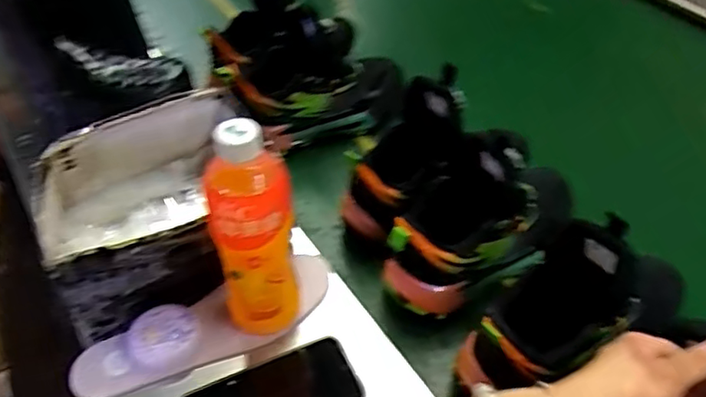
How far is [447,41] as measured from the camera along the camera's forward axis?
57.44 inches

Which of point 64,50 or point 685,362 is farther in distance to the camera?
point 64,50

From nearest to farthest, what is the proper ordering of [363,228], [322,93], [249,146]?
[249,146]
[363,228]
[322,93]

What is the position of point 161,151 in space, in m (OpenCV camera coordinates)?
(-0.203, -0.050, 0.648)

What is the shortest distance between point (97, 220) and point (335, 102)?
12.78 inches

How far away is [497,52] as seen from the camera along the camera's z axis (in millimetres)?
1441

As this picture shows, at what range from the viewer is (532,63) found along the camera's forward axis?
1435 millimetres

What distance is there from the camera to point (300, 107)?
0.76m

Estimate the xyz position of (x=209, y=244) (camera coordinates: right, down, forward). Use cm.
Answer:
(-12.7, 4.1, 54.1)

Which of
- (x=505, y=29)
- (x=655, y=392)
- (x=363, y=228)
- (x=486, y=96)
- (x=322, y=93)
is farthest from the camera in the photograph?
(x=486, y=96)

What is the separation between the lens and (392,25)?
143.7 centimetres

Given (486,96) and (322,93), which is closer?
(322,93)

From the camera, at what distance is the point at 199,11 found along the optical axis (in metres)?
1.37

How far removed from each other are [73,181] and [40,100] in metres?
0.26

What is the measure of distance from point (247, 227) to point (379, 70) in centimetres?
43.6

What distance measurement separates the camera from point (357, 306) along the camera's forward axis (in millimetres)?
597

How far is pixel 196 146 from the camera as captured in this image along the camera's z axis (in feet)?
2.17

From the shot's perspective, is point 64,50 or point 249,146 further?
point 64,50

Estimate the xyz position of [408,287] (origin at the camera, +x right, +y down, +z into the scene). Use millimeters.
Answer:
(54, 86, 588)

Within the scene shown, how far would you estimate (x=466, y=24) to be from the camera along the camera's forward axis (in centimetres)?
140.4

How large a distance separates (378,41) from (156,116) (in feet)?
2.97

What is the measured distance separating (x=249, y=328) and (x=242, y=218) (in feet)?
0.50

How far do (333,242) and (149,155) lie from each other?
0.727ft
